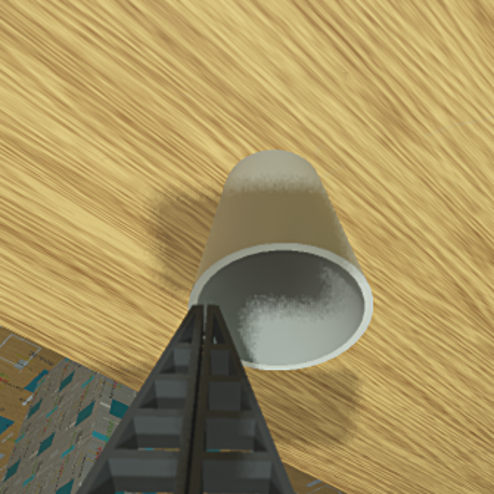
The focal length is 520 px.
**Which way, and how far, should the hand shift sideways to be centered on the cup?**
1.2 inches right

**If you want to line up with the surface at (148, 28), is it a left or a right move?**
left

